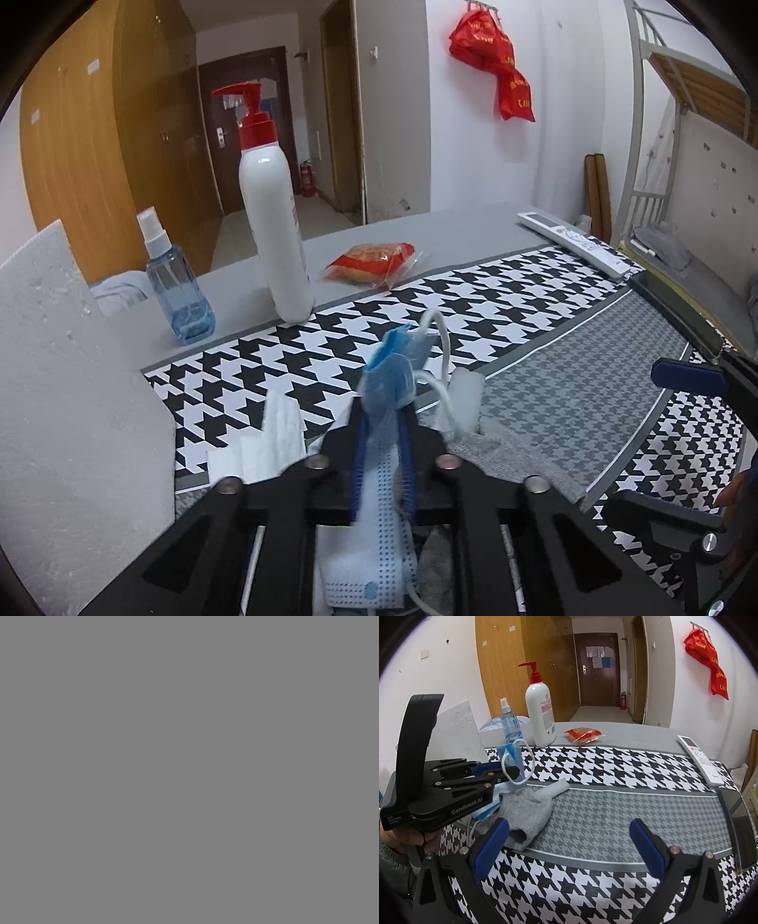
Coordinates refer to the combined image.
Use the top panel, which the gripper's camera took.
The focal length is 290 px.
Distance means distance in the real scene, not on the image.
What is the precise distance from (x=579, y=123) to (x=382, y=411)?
7.155 ft

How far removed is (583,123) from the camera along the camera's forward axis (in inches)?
47.79

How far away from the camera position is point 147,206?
0.903m

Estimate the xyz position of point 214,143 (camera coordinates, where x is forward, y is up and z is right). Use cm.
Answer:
(244.4, 215.2, -191.9)

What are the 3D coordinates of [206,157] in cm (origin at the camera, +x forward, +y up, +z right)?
(239.6, 190.7, -194.6)

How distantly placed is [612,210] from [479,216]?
2134 mm

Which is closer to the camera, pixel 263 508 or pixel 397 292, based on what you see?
pixel 263 508

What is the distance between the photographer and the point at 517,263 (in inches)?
11.97

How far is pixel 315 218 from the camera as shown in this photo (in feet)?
8.457

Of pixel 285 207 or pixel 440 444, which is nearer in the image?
pixel 440 444

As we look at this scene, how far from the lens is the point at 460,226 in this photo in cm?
38.2

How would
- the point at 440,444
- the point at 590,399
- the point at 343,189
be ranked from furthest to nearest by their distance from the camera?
1. the point at 343,189
2. the point at 590,399
3. the point at 440,444

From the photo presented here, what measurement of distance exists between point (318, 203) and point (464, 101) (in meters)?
2.239

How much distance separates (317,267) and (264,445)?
8.32 inches

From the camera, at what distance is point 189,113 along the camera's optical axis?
1.636 m

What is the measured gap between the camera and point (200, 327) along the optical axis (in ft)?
0.761

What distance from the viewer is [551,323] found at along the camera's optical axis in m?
0.226

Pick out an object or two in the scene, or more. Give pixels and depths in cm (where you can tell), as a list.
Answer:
- white mask (279, 436): 15.6 cm
- small blue spray bottle (177, 294): 20.5 cm
- table (427, 232): 37.1 cm
- blue face mask (386, 379): 9.5 cm
- houndstooth cloth (473, 308): 24.6 cm
- white foam block (70, 379)
